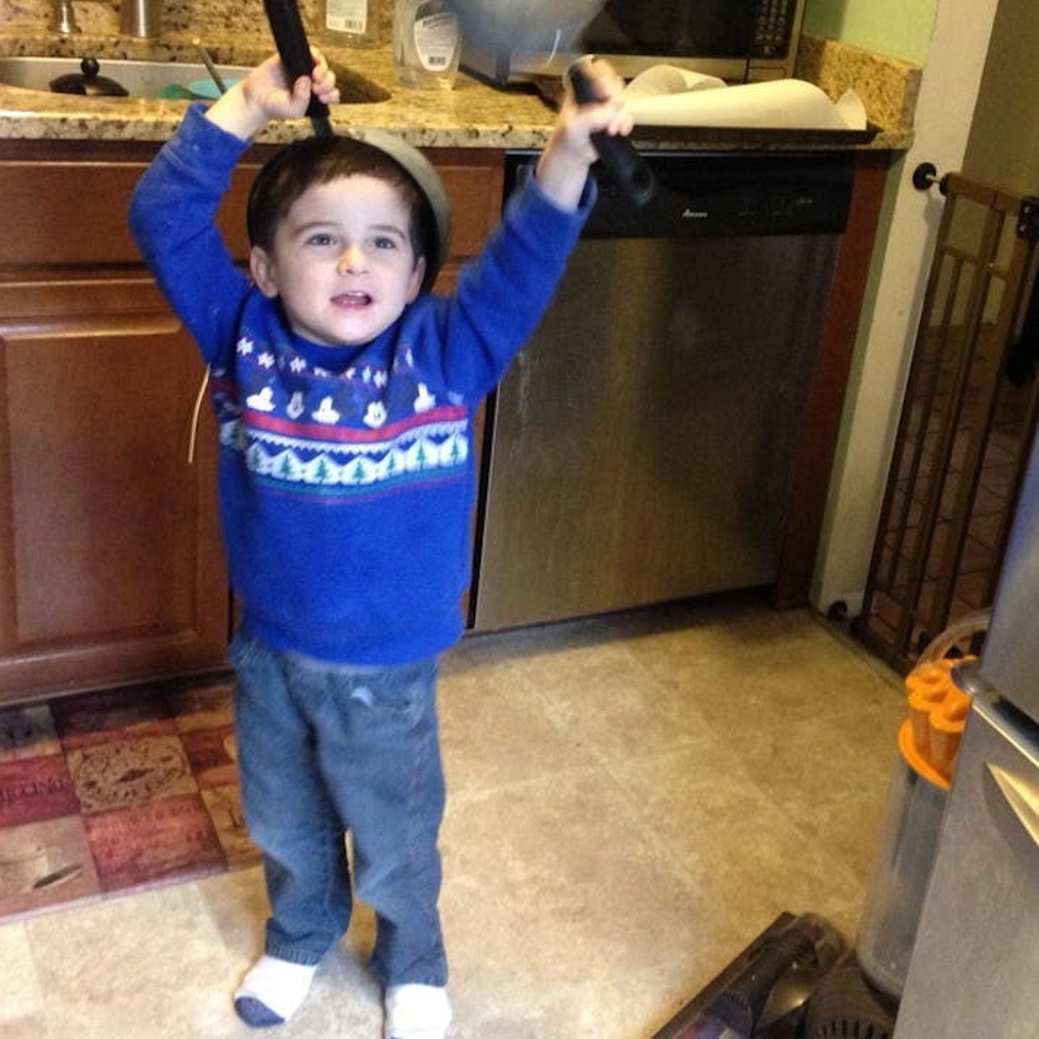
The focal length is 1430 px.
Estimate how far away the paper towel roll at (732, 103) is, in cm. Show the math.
Endpoints: (626, 96), (864, 103)
Real size ≈ 33.3 cm
Apparent size = √((864 - 626)² + (103 - 96)²) = 238 px
Depth = focal length · real size / apparent size = 1430 · 33.3 / 238 = 200.1 cm
